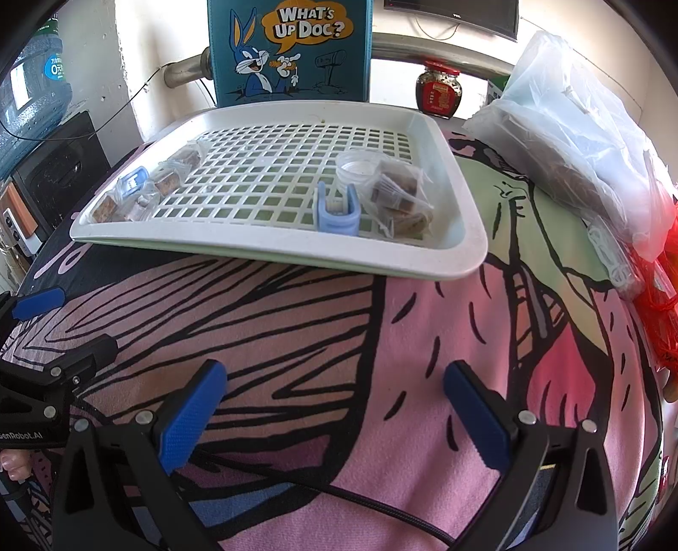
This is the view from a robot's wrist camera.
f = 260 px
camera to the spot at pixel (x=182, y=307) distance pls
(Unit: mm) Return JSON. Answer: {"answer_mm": 130}
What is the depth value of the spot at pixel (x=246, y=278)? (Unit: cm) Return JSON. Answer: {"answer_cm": 14}
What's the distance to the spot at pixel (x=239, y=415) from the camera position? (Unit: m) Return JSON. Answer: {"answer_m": 0.10}
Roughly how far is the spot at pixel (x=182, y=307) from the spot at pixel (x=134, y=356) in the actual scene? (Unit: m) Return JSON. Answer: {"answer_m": 0.04}
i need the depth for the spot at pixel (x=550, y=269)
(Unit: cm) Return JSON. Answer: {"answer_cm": 15}
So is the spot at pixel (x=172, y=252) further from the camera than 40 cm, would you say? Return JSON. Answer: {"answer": false}
